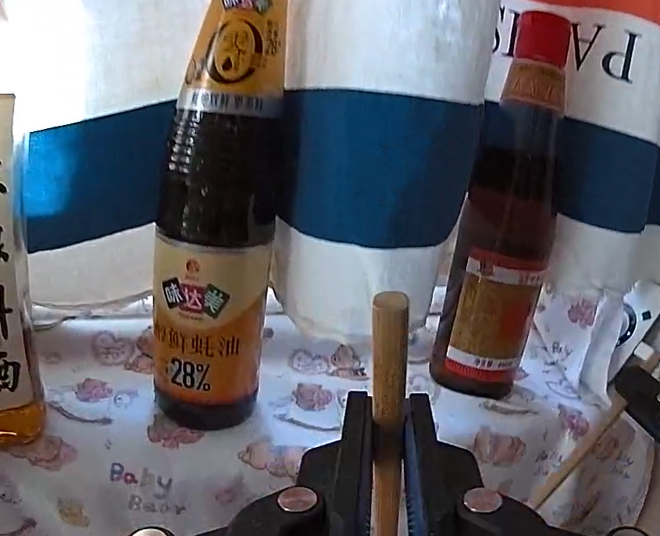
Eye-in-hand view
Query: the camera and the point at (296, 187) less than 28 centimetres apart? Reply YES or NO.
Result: YES
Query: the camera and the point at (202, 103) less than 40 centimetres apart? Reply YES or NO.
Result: YES
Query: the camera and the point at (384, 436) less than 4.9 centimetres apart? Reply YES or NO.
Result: NO
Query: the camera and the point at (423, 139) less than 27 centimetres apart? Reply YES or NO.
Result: YES
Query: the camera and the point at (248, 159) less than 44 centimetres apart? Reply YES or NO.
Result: YES
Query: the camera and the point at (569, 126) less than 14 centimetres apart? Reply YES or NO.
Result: NO
